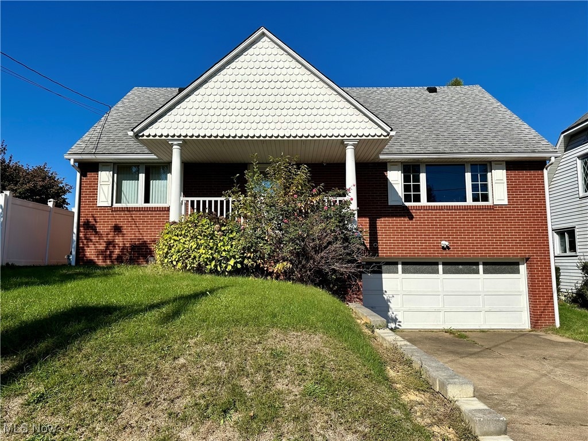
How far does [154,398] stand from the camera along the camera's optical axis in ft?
12.0

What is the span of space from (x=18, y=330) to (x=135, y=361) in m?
1.57

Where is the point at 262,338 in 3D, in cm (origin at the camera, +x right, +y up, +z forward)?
(-37, -139, 476)

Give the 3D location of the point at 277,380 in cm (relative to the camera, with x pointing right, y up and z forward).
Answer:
(-17, -160, 404)

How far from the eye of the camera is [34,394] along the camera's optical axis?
3568mm

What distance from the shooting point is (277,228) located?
29.4ft

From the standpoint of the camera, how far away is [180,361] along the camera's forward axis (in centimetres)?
417

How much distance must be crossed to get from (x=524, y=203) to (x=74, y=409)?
1206cm

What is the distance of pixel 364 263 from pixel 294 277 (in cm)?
302

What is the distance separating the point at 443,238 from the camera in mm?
11641

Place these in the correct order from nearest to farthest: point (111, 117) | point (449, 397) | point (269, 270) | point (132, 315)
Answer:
point (449, 397), point (132, 315), point (269, 270), point (111, 117)

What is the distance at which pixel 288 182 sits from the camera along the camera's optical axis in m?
9.44

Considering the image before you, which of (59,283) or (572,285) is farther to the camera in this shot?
(572,285)

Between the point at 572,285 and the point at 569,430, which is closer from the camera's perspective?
the point at 569,430

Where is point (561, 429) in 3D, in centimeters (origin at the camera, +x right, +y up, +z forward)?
(306, -239, 463)

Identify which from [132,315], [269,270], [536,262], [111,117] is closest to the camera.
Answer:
[132,315]

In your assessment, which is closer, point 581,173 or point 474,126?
point 474,126

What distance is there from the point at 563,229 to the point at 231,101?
14.3 meters

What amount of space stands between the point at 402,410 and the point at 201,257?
230 inches

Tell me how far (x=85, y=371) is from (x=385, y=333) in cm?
416

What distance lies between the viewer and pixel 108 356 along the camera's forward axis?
13.6 ft

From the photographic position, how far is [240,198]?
9453 millimetres

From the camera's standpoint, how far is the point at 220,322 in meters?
5.01
